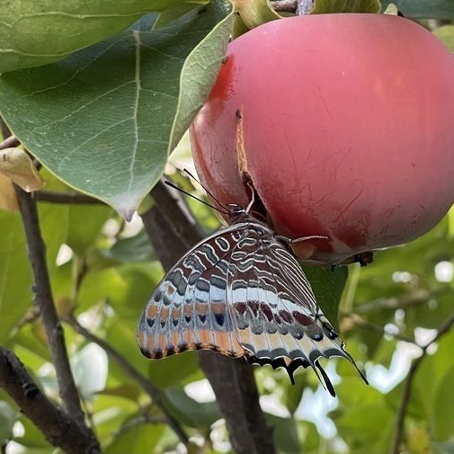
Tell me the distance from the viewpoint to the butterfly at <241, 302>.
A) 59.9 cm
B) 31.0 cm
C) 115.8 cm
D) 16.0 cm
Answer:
B)
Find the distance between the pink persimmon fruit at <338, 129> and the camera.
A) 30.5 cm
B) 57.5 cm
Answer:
A)
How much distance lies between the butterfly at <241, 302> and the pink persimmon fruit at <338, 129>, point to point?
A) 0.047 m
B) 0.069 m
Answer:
A)
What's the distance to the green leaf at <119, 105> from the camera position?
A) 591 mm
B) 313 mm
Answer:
B)
